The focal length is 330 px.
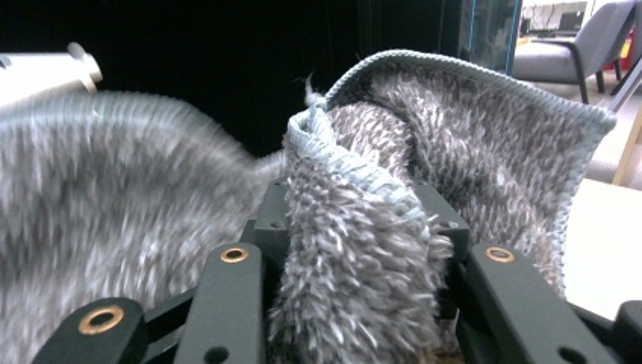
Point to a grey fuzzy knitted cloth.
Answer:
(364, 228)

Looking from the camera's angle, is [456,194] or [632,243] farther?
[632,243]

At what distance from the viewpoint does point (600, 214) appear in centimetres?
38.2

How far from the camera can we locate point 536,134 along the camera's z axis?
0.11 m

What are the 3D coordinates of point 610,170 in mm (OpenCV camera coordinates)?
(1327, -51, 1490)

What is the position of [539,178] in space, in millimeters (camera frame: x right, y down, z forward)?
(74, -1, 110)

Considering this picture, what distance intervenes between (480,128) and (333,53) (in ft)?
4.31

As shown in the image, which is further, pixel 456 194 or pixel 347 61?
pixel 347 61

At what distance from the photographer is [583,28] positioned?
250.2 centimetres

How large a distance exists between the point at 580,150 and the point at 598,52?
10.781ft

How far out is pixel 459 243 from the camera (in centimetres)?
7.5

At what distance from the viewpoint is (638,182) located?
4.549ft

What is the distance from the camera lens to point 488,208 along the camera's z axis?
4.14 inches

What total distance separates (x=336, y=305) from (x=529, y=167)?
88 millimetres

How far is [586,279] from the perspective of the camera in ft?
0.98

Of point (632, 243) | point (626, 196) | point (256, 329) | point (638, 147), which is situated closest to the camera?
point (256, 329)

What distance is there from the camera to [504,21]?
5.369ft

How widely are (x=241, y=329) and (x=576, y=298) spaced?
1.111 ft
